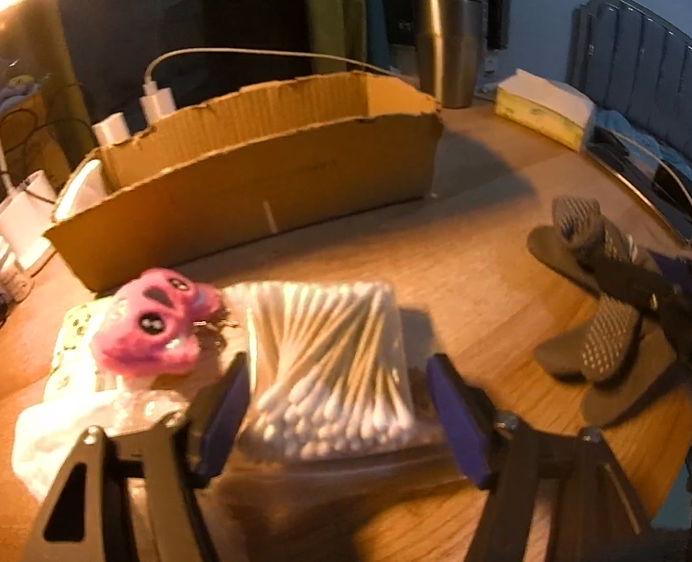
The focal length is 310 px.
The spot at pixel 248,392 — depth?
Maybe 0.100 m.

What's the distance between the spot at pixel 187,243 and the pink plush toy at 155,326?
About 0.075 m.

Which is farther away in this picture, the spot at pixel 416,270 or the spot at pixel 214,78?
I think the spot at pixel 214,78.

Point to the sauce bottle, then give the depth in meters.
I can't spot any sauce bottle.

Locate a wooden table with one point.
468,268

Is an open cardboard box in the frame? Return a boolean.
True

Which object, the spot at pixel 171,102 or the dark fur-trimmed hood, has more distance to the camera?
This photo doesn't show any dark fur-trimmed hood.

